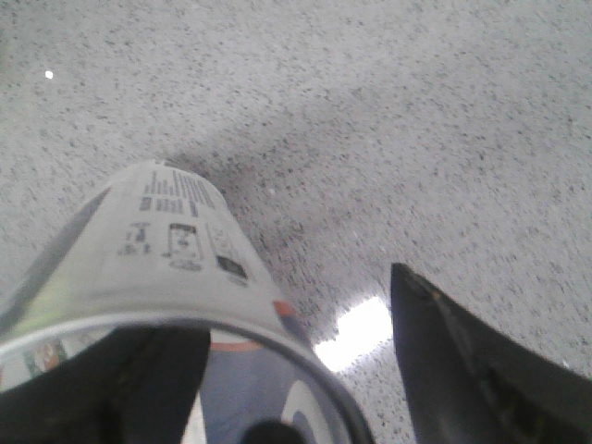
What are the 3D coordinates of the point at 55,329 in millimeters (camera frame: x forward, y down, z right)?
(100, 28, -53)

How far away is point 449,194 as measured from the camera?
0.948 ft

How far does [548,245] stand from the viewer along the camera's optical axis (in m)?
0.288

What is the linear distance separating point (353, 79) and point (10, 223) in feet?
0.743

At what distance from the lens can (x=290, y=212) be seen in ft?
0.921

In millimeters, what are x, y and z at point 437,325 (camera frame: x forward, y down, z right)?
(95, 26, 29)

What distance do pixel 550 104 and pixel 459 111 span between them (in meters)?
0.063

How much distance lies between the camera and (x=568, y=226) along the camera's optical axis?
0.954 ft

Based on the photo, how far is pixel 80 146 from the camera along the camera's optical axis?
277mm

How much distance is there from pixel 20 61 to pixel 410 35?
0.820 ft

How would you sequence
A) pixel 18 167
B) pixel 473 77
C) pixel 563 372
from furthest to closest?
pixel 473 77
pixel 18 167
pixel 563 372

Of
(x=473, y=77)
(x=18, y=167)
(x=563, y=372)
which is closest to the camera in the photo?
(x=563, y=372)

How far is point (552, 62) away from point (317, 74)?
0.161 m

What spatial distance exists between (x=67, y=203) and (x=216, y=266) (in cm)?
17.3

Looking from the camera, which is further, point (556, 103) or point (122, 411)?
point (556, 103)

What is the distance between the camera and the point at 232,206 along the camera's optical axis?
27.8 cm

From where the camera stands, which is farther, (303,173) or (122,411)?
(303,173)

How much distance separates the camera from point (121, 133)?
281 mm

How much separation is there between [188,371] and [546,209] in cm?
26.1

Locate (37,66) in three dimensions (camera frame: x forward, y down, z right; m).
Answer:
(0.285, -0.084, -0.161)

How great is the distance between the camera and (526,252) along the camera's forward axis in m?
0.286

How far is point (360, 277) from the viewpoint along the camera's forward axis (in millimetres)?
276
